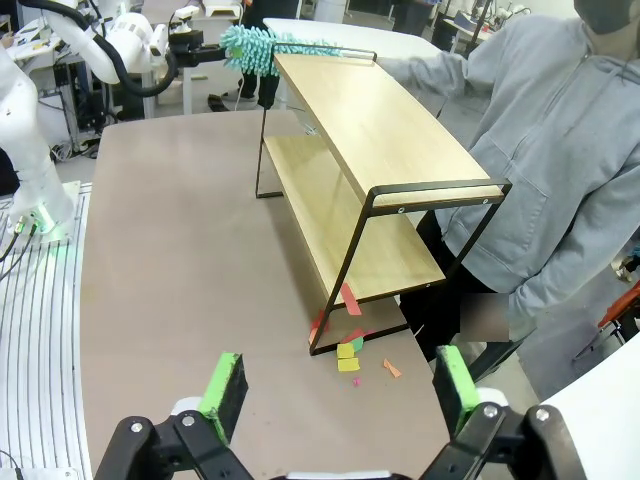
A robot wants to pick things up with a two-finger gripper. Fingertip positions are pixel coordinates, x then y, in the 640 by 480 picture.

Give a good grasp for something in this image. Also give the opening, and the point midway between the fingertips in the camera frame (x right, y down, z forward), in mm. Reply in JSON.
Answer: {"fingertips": [[415, 178], [436, 203]], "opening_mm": 41, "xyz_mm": [116, -62, 373]}

